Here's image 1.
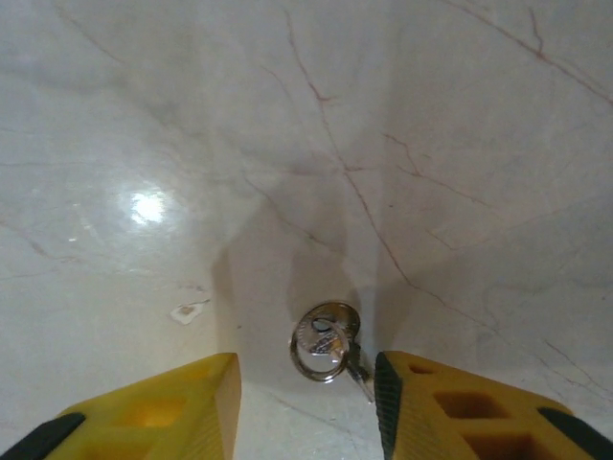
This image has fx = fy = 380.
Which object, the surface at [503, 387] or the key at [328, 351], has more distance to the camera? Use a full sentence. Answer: As for the surface at [503, 387] and the key at [328, 351], the farther away is the key at [328, 351].
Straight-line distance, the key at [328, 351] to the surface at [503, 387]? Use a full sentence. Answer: Taking depth into account, the key at [328, 351] and the surface at [503, 387] are 3.9 cm apart.
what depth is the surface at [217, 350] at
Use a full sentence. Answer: In this image, the depth of the surface at [217, 350] is roughly 9.7 cm.
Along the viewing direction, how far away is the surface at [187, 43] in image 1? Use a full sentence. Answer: Seen from the camera, the surface at [187, 43] in image 1 lies at a depth of 7.0 cm.
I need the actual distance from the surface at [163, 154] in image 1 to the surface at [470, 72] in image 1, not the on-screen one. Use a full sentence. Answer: The segment joining the surface at [163, 154] in image 1 and the surface at [470, 72] in image 1 has a length of 6.2 cm.
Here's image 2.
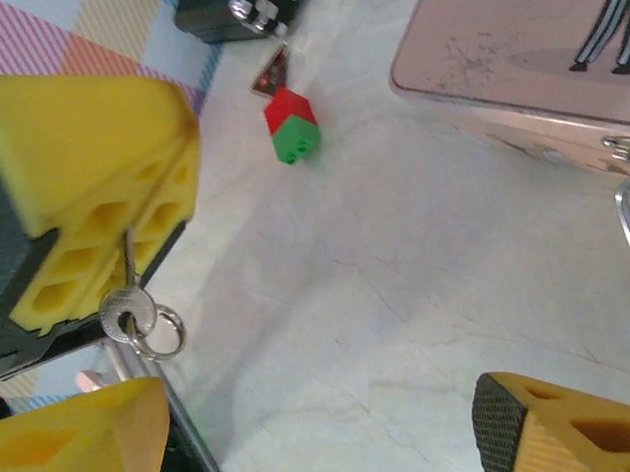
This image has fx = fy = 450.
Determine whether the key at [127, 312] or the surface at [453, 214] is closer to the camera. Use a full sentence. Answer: Between the key at [127, 312] and the surface at [453, 214], the lens is nearest to the key at [127, 312].
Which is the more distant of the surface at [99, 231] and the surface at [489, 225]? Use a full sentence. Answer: Between the surface at [99, 231] and the surface at [489, 225], the one lying at greater depth is the surface at [489, 225].
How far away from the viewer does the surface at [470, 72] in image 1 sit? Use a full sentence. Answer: Along the camera's viewing axis, the surface at [470, 72] in image 1 is 6.8 cm out.
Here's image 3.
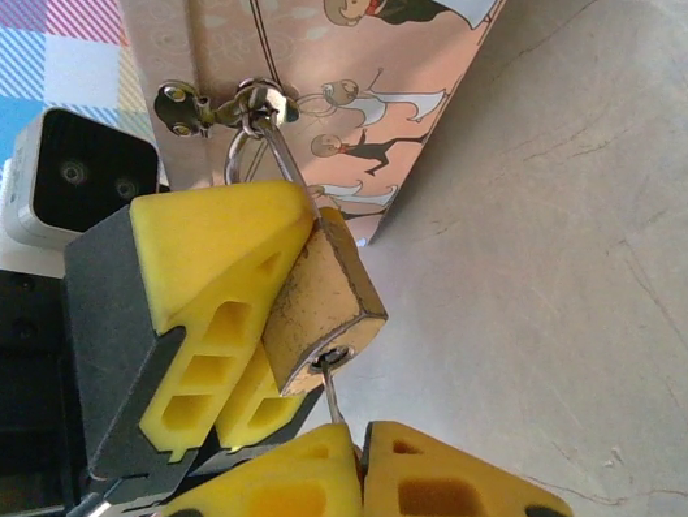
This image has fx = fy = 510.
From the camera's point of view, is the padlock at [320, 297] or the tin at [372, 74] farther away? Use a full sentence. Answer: From the camera's viewpoint, the farther of the tin at [372, 74] and the padlock at [320, 297] is the tin.
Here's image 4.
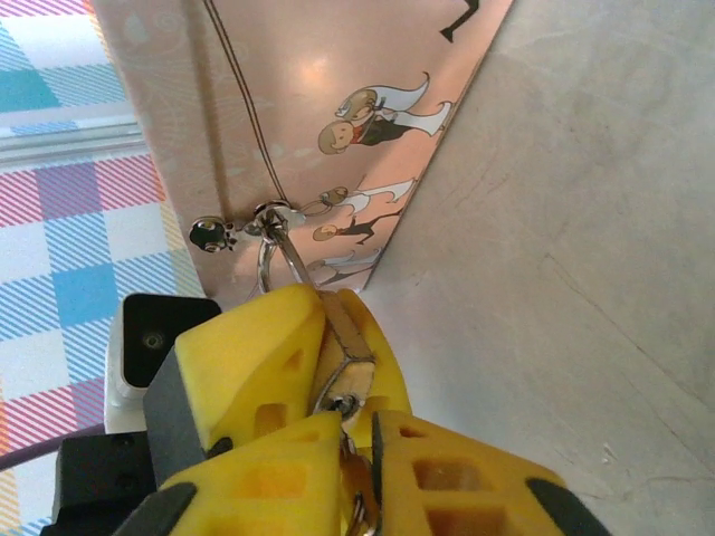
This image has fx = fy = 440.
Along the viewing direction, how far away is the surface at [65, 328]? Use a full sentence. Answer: The distance between the lens and the surface at [65, 328] is 66.6 cm.
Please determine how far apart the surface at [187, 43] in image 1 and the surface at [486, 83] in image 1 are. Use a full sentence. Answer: The Euclidean distance from the surface at [187, 43] in image 1 to the surface at [486, 83] in image 1 measures 5.6 cm.
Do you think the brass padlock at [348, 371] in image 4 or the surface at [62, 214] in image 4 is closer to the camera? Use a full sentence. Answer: The brass padlock at [348, 371] in image 4 and the surface at [62, 214] in image 4 differ in depth, and the closer of them is the brass padlock at [348, 371] in image 4.
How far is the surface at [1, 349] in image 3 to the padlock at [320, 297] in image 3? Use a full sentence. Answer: As the crow flies, the surface at [1, 349] in image 3 to the padlock at [320, 297] in image 3 is 8.3 cm.
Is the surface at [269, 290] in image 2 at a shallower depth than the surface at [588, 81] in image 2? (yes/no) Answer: No
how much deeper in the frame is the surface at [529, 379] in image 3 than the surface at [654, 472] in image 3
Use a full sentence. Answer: The front-to-back separation from the surface at [654, 472] in image 3 back to the surface at [529, 379] in image 3 is 3.7 cm.
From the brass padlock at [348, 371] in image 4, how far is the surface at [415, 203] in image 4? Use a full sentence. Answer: In the real scene, the brass padlock at [348, 371] in image 4 and the surface at [415, 203] in image 4 are separated by 9.4 cm, point to point.
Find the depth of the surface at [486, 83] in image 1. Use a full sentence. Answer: Looking through the camera, the surface at [486, 83] in image 1 is about 6.9 cm away.
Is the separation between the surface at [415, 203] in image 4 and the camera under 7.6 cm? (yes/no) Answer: No
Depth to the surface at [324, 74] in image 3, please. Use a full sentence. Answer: The distance from the camera to the surface at [324, 74] in image 3 is 13.2 cm.
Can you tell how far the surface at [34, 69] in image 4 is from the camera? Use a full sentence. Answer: The distance between the camera and the surface at [34, 69] in image 4 comes out to 55.9 cm.
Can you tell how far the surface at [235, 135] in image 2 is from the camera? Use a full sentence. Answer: In camera coordinates, the surface at [235, 135] in image 2 has a depth of 51.7 cm.
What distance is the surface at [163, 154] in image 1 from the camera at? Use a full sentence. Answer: The range from the camera to the surface at [163, 154] in image 1 is 7.9 cm.
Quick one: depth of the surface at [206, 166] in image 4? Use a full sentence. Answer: The camera sees the surface at [206, 166] in image 4 at a depth of 11.7 cm.
